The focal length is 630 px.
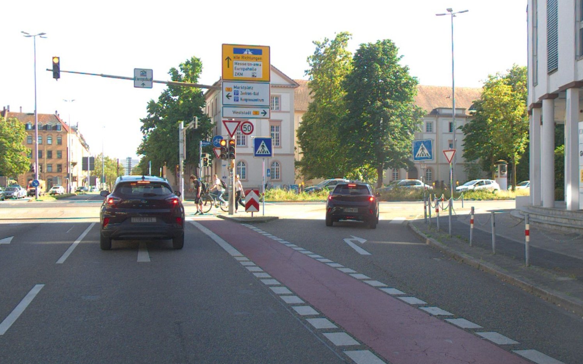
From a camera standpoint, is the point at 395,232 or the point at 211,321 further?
the point at 395,232

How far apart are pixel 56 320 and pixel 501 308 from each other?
5.33 m

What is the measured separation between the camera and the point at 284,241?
1615cm

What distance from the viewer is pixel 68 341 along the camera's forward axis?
19.9 feet

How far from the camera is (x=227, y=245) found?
14.9 m

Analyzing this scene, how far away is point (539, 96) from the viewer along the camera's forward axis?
70.8 ft

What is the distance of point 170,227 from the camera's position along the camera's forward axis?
13.4 metres

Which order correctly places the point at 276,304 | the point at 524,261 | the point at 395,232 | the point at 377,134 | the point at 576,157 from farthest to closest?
the point at 377,134 > the point at 395,232 > the point at 576,157 > the point at 524,261 > the point at 276,304

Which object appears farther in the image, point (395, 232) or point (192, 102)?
point (192, 102)

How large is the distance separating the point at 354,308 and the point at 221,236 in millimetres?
9361

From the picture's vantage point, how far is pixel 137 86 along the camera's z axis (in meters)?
26.1

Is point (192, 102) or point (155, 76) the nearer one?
point (155, 76)

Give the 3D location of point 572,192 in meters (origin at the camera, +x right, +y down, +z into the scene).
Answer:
(8.34, 0.29, 18.51)

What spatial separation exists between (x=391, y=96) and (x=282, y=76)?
14271mm

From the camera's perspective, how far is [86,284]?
925cm

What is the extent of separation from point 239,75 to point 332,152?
168ft

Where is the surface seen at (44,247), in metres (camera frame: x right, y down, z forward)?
(-5.37, 1.37, 13.92)

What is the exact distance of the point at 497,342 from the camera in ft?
20.3

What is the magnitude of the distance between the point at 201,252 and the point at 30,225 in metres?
10.2

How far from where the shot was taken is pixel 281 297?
842cm

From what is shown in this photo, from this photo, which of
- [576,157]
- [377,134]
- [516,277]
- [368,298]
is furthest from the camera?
[377,134]

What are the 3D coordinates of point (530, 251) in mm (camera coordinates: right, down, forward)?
(5164, 1439, 13494)

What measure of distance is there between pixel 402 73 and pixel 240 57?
4502 centimetres
